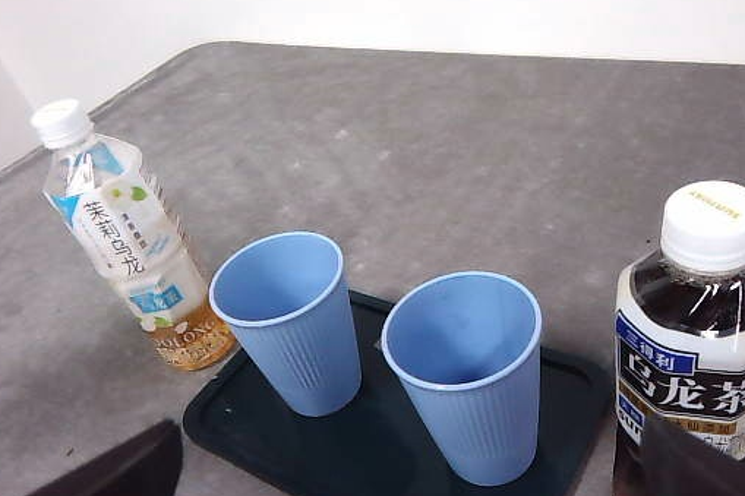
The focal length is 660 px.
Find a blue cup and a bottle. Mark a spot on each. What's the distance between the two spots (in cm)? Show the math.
Blue cup: pixel (280, 288), depth ≈ 44.0 cm
Bottle: pixel (101, 190), depth ≈ 40.1 cm
Gap across the image ≈ 11.7 cm
Depth gap = 44.0 − 40.1 = 3.9 cm
Straight-line distance = √(gap across the image² + depth gap²) = √(11.7² + 3.9²) = 12.3 cm
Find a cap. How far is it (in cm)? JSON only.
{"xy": [713, 217], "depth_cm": 21.9}
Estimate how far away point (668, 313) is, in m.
0.23
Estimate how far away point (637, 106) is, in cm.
65.9
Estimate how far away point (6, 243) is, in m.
0.71
